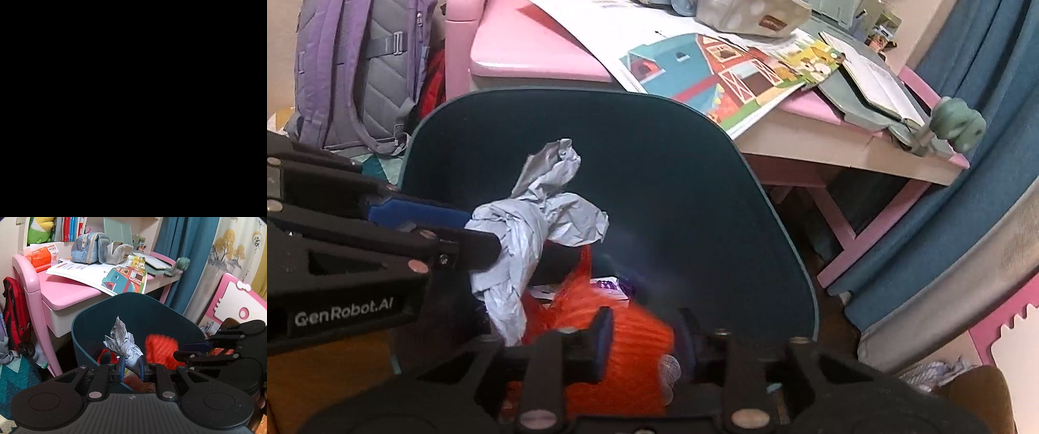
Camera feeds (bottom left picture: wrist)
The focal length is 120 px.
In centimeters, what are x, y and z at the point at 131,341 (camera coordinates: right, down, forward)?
(-0.2, 1.5, 14.3)

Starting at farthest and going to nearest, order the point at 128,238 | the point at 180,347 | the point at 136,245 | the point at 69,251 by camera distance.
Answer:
the point at 136,245 → the point at 128,238 → the point at 69,251 → the point at 180,347

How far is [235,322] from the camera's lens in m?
0.319

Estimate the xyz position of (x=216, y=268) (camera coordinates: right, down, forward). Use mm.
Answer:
(702, -497, 781)

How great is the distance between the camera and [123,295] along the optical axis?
27.8 centimetres

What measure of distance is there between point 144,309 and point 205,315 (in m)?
0.936

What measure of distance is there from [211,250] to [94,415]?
123.1cm

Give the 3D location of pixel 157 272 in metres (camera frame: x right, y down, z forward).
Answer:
(0.119, -0.266, 0.541)

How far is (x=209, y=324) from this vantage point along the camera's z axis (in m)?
0.913

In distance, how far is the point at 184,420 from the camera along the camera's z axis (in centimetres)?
4.1

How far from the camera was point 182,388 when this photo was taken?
0.234 feet

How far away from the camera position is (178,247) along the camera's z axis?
93.6 centimetres

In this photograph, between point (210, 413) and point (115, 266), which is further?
point (115, 266)

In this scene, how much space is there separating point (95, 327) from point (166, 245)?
1.125 meters

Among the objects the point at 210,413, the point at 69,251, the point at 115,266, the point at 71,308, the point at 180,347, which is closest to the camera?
the point at 210,413

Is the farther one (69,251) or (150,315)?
(69,251)

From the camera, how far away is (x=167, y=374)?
0.083 metres

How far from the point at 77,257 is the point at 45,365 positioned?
1.812ft

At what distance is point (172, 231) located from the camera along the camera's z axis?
0.852 m

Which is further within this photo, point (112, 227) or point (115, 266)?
point (112, 227)

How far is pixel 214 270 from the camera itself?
80.5cm

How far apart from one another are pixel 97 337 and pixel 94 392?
0.227m

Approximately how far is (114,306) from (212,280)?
0.992 metres
